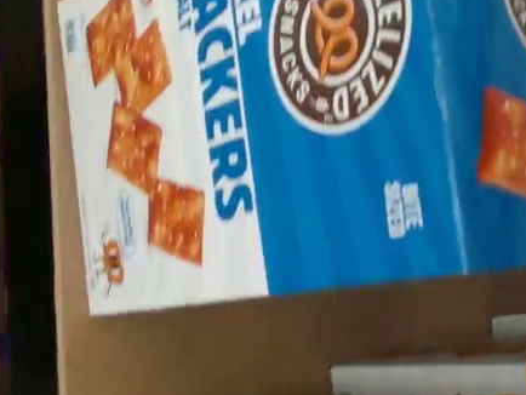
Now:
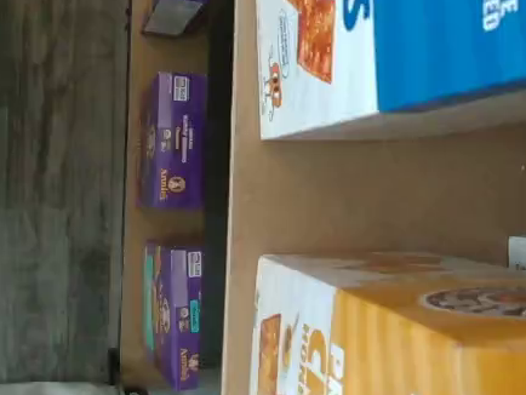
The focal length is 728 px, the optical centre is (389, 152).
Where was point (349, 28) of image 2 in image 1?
[225, 219]
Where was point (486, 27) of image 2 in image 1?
[392, 235]
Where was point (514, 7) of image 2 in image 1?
[419, 223]
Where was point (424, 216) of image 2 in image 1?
[255, 363]
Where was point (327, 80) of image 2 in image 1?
[196, 263]
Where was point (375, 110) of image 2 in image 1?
[264, 293]
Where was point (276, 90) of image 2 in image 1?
[115, 267]
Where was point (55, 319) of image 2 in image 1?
out of view
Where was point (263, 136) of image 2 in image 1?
[94, 312]
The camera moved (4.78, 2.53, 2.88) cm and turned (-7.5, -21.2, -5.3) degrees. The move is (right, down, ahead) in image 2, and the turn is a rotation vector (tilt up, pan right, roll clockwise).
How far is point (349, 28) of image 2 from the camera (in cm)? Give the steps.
Same point in image 1: (225, 219)
Lens distortion: small
Without the rotation = (225, 219) rotated by (7.5, 21.2, 5.3) degrees = (497, 120)
Parallax in x = 497 − 349 = 148 px
Pixels from centre = 497 − 389 = 108 px
Depth = (focal length × move right − pixels from centre × move ahead) / parallax = (728 × 4.78 − 108 × 2.88) / 148 = (3479.84 − 311.04) / 148 = 3168.8 / 148 = 21.4 cm
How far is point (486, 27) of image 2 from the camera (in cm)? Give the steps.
Same point in image 1: (392, 235)
Lens distortion: small
Without the rotation = (392, 235) rotated by (7.5, 21.2, 5.3) degrees = (670, 154)
Parallax in x = 670 − 486 = 184 px
Pixels from centre = 670 − 389 = 281 px
Depth = (focal length × move right − pixels from centre × move ahead) / parallax = (728 × 4.78 − 281 × 2.88) / 184 = (3479.84 − 809.28) / 184 = 2670.56 / 184 = 14.5 cm
